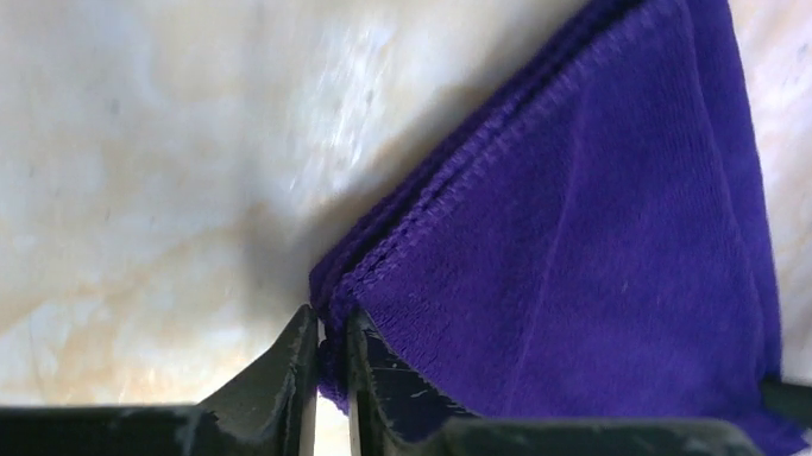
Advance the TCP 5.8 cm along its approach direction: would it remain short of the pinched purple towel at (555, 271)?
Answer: No
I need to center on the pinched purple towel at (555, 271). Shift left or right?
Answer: Right
